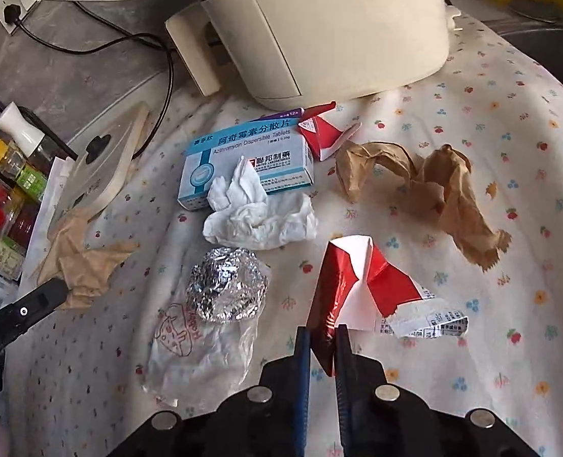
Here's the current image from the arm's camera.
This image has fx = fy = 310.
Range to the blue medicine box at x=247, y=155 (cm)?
22.9 cm
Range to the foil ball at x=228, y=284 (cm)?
16.0 cm
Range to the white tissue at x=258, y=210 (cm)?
20.2 cm
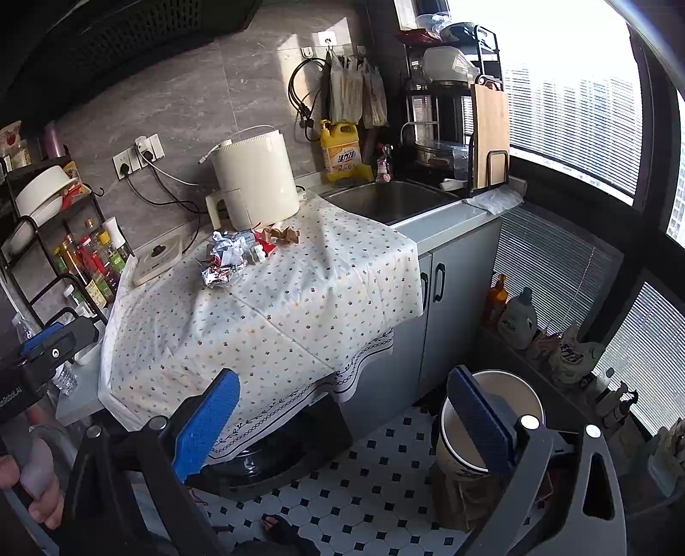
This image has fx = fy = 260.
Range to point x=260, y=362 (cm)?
45.5 cm
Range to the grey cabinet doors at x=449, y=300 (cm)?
74.5 cm
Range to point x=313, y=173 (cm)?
92.5 cm
